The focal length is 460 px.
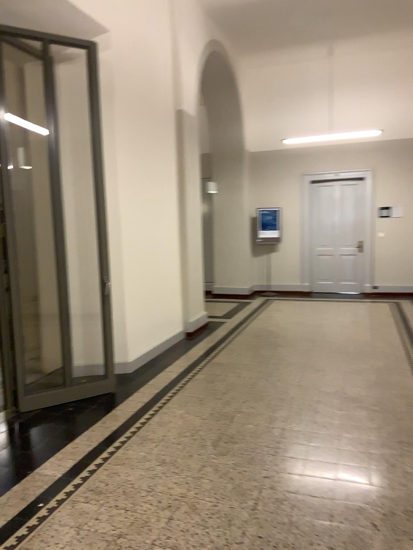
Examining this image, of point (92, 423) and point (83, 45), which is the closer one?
point (92, 423)

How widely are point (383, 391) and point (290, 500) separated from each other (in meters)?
1.88

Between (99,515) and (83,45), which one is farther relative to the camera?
(83,45)

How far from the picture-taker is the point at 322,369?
15.1ft

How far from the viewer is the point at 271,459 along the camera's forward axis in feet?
9.61

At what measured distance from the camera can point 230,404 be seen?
386 cm

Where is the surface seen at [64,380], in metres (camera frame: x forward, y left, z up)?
(4.26, 1.31, -1.04)

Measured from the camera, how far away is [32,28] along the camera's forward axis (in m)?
3.83

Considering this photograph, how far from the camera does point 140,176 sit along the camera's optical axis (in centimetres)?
496

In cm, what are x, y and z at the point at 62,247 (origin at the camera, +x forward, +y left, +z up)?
(414, 130, 20)

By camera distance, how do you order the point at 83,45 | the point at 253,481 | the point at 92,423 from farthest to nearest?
the point at 83,45
the point at 92,423
the point at 253,481

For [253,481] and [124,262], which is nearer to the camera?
[253,481]

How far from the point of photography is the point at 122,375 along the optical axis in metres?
4.60

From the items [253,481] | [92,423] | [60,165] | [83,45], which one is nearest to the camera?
[253,481]

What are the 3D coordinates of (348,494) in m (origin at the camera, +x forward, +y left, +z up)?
(2.55, -0.79, -1.25)

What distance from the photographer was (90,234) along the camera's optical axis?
458 centimetres

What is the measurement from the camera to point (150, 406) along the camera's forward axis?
3.86m

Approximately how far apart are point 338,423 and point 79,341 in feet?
8.62

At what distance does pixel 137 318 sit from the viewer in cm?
495

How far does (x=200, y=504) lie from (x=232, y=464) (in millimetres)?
458

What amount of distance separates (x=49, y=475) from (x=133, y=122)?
3.46 metres

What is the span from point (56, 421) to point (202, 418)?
3.78ft

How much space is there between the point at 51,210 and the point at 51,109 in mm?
834
